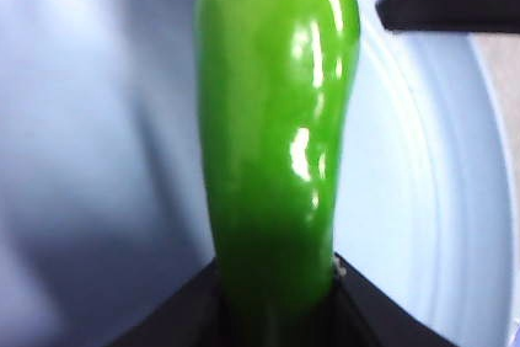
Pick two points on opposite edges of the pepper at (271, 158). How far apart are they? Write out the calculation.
True span ~ 2.5 cm
Opposite edges: (203, 158), (339, 158)
Span in pixels = 339 - 203 = 136 px
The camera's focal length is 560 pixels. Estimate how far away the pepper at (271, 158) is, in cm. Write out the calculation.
Depth = focal length * true span / span in pixels = 560 * 2.5 / 136 = 10.3 cm
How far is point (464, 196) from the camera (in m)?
0.205
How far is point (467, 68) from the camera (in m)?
0.210
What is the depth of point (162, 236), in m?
0.150
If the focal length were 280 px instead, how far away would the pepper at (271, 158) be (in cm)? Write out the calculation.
Depth = focal length * true span / span in pixels = 280 * 2.5 / 136 = 5.1 cm
